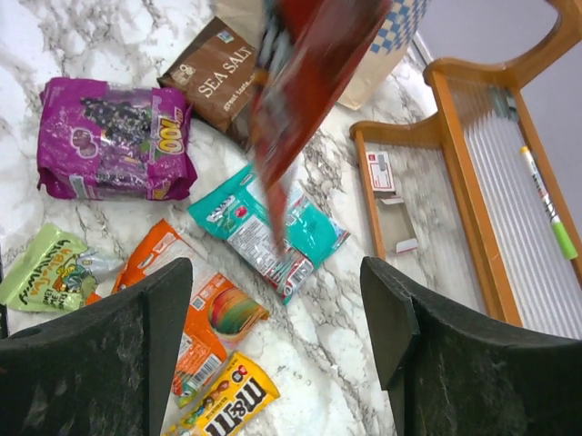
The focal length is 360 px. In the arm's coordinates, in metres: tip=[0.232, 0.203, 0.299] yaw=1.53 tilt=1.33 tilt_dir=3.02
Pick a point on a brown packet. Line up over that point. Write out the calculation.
Brown packet: at (213, 70)
Where the gripper would land: (210, 336)
Error right in the picture: about -0.026 m
Error up in the picture: about 0.346 m
Picture right, in the arm's axes = (cos(yaw), sin(yaw)) = (cos(1.53), sin(1.53)) = (0.041, 0.999)
Picture up, in the arm's axes = (-sin(yaw), cos(yaw)) = (-0.999, 0.041)
Move = error right * picture right + error up * picture up = -0.026 * (0.041, 0.999) + 0.346 * (-0.999, 0.041) = (-0.347, -0.012) m
Goal = tip + move = (0.232, 0.203) + (-0.347, -0.012) = (-0.115, 0.191) m
Distance to move = sqrt((-0.347)^2 + (-0.012)^2) = 0.347 m
Lined up before moving (within 0.02 m)? 0.347 >= 0.02, so no
